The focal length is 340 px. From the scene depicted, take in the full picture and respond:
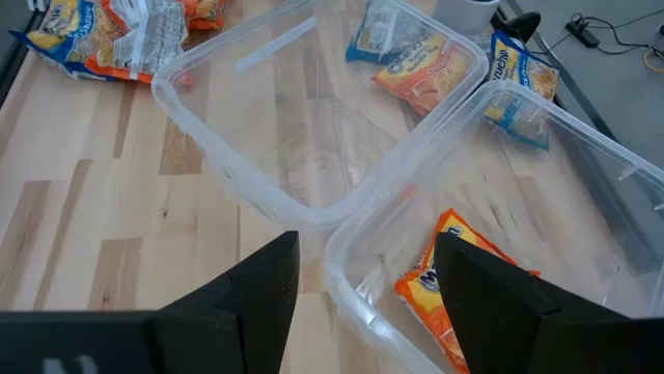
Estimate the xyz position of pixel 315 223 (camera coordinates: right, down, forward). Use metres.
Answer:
(-0.013, 0.022, 0.209)

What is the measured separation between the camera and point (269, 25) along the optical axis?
315mm

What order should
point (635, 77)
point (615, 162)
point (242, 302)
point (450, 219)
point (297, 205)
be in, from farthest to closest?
point (635, 77)
point (450, 219)
point (615, 162)
point (297, 205)
point (242, 302)

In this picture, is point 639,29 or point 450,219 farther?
point 639,29

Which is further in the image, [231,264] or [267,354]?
[231,264]

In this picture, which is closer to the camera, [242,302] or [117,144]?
[242,302]

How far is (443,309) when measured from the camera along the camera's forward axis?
0.296m

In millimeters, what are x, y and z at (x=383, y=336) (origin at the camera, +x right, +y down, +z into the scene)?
(26, 80, 182)

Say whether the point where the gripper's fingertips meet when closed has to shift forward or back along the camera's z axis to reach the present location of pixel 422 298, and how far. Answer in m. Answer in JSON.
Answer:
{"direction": "forward", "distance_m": 0.189}

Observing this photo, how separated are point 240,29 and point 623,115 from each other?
238.9 centimetres

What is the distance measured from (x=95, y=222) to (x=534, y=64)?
59.5 cm

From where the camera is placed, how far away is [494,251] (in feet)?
1.103

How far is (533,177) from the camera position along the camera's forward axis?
0.445m

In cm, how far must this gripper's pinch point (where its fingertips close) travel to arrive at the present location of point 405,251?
27.0

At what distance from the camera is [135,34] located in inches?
16.98

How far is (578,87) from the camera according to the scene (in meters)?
2.000

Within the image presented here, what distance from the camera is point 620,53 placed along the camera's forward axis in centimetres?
224.5

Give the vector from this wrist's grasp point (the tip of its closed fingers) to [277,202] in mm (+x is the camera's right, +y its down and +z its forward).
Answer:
(-47, -10, 103)

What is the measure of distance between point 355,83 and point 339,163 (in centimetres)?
14.6

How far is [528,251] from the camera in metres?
0.384

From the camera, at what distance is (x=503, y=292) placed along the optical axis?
2.69 inches

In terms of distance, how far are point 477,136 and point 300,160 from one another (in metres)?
0.253

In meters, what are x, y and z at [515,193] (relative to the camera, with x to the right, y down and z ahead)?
(0.228, 0.007, 0.427)

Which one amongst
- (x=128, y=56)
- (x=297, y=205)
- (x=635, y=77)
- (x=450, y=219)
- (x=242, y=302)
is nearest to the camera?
(x=242, y=302)

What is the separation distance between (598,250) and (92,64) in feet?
2.186

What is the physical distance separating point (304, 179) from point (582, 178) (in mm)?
377

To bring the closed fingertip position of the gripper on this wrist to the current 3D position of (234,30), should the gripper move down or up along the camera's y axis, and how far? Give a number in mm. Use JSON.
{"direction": "up", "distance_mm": 159}
